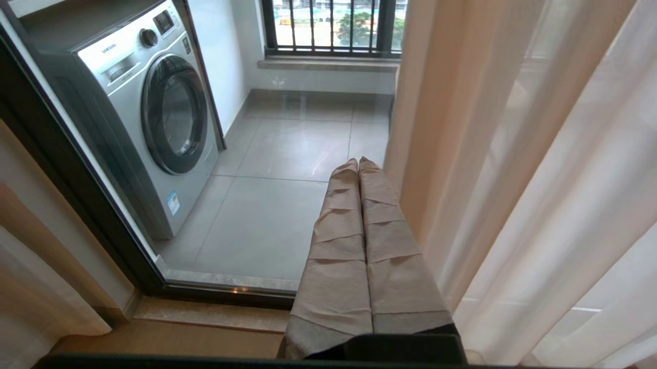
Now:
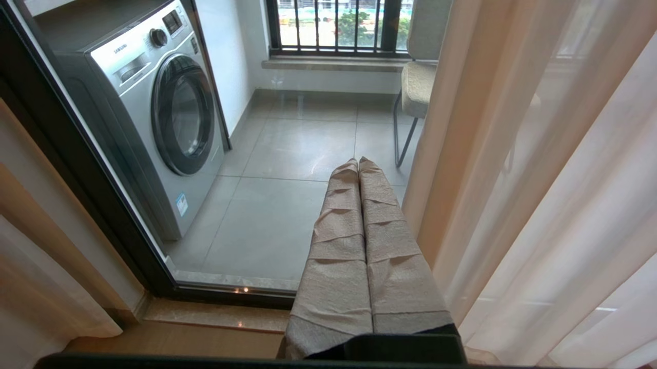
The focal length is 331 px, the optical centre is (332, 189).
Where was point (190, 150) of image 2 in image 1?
[182, 150]
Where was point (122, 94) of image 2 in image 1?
[110, 94]
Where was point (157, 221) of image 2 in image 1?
[149, 220]
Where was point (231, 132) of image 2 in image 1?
[225, 132]
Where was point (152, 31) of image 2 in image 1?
[142, 30]
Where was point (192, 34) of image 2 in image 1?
[184, 34]
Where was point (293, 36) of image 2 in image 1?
[288, 36]
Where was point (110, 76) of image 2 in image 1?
[98, 76]
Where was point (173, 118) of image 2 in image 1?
[164, 117]
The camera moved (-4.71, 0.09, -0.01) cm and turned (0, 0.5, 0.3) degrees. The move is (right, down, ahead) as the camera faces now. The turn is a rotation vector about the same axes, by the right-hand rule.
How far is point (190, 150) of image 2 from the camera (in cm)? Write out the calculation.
Same point in image 1: (182, 150)
Lens distortion: small
Without the rotation = (182, 150) rotated by (0, -0.5, -0.3) degrees = (178, 151)
Shift in x = 178 - 190 = -12 px
Pixels from centre = 178 - 332 = -154 px
Depth = (focal length * move right - pixels from centre * move ahead) / shift = (331 * (-4.71) - (-154) * (-0.01)) / (-12) = (-1559.01 - 1.54) / (-12) = -1560.55 / (-12) = 130.0 cm
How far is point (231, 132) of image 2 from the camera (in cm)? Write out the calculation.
Same point in image 1: (225, 132)
Lens distortion: small
Without the rotation = (225, 132) rotated by (0, -0.5, -0.3) degrees = (222, 132)
Shift in x = 222 - 231 = -9 px, too small to triangulate
Estimated depth: about 171.9 cm
